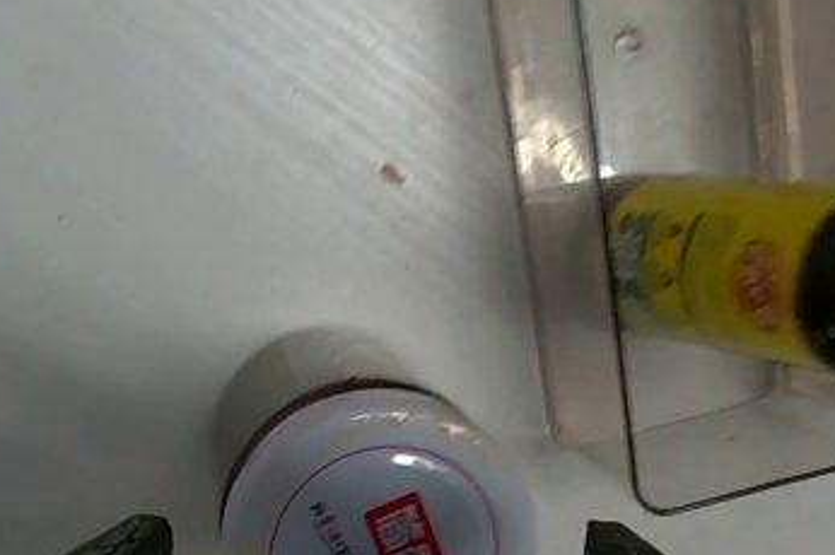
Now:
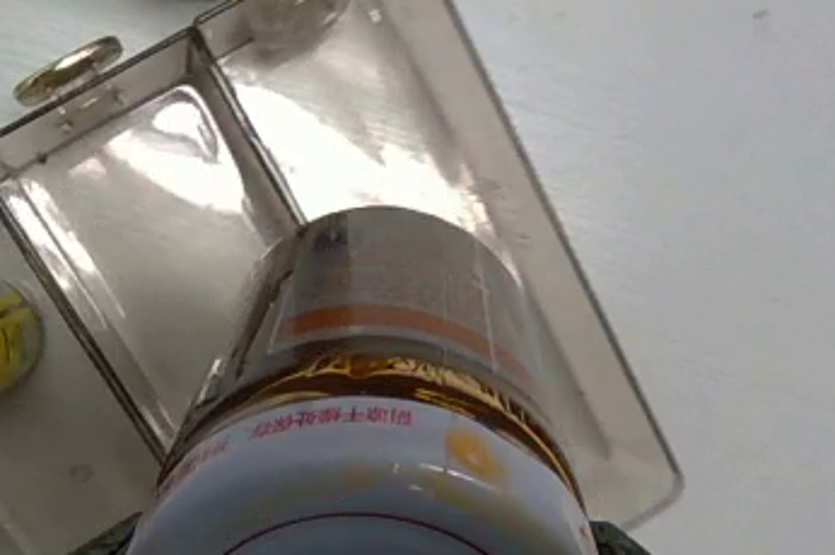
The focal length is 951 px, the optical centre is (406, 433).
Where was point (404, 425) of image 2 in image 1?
moved
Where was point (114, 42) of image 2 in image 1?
out of view
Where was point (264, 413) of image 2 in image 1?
moved
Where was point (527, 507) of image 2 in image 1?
moved
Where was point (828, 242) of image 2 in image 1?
out of view
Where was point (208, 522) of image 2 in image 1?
moved
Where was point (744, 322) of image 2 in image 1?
out of view
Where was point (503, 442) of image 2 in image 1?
moved
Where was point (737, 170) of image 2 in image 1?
out of view
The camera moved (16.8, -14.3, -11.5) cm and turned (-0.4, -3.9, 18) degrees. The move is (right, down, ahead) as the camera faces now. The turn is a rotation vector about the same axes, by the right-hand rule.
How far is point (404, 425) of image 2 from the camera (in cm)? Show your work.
Same point in image 1: it moved, so can't triangulate
Estimated depth: about 10.4 cm
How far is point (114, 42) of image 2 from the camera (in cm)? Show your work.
Same point in image 1: out of view, so can't triangulate
Estimated depth: about 30.8 cm
